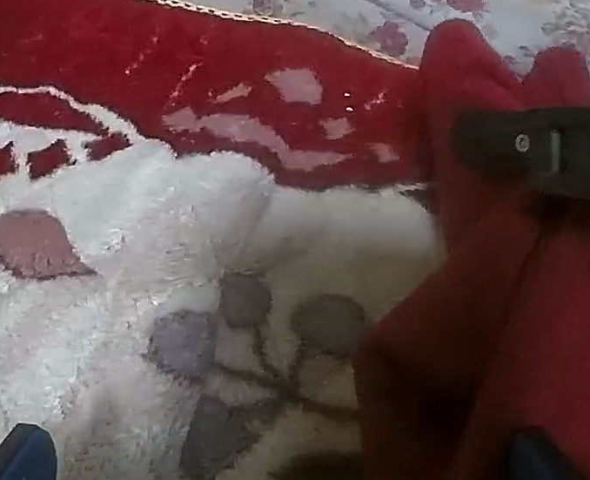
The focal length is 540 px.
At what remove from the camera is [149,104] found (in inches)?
9.85

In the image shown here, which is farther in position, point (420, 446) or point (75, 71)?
point (75, 71)

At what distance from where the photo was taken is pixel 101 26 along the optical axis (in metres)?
0.28

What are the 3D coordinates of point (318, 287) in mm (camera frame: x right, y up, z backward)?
(8, -16, -179)

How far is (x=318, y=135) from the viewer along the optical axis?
23.3cm

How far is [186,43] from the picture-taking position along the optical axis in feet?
0.92

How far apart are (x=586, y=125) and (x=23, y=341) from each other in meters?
0.17

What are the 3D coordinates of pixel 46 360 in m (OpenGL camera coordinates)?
(-0.081, -0.038, -0.157)

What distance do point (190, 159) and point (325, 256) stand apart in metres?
0.07

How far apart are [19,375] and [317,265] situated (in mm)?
108

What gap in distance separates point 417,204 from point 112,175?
0.415 ft

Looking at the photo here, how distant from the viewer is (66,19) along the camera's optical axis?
272 mm

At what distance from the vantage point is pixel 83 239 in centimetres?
19.3

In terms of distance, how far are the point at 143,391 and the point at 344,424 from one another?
5.9 cm

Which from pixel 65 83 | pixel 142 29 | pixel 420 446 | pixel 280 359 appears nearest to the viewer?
pixel 420 446

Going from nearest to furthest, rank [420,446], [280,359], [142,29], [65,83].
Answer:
[420,446], [280,359], [65,83], [142,29]

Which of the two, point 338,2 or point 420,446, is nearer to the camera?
point 420,446

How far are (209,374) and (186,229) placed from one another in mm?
53

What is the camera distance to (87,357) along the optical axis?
15.6cm

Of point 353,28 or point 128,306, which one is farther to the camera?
point 353,28

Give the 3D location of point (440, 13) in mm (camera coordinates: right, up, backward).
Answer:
(85, 132, -284)

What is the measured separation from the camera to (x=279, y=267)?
0.18 m

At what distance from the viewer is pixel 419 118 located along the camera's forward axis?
0.26 meters
